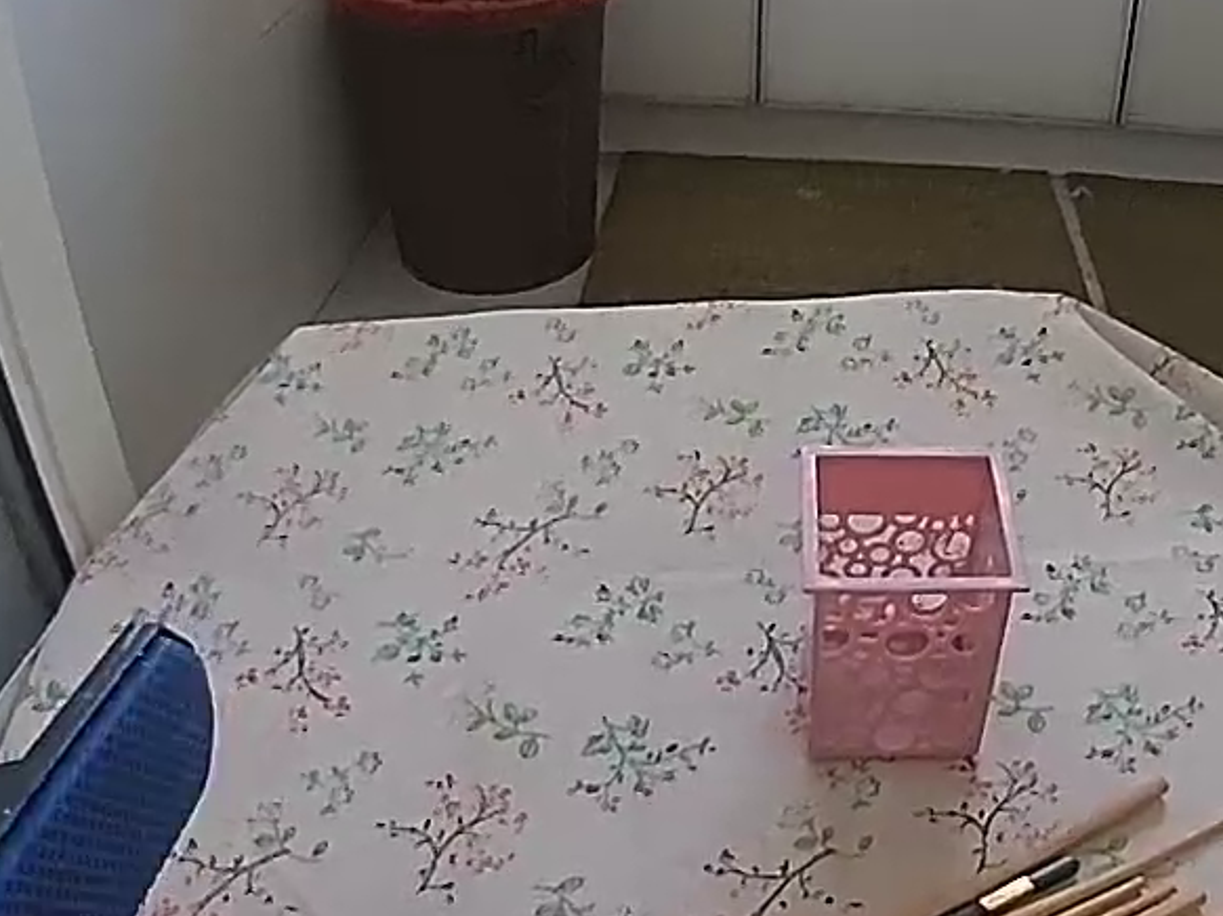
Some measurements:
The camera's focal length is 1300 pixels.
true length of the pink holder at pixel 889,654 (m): 0.12
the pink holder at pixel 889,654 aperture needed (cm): 7
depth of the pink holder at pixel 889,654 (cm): 45
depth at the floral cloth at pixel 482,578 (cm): 56
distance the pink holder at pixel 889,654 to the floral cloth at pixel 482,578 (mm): 203
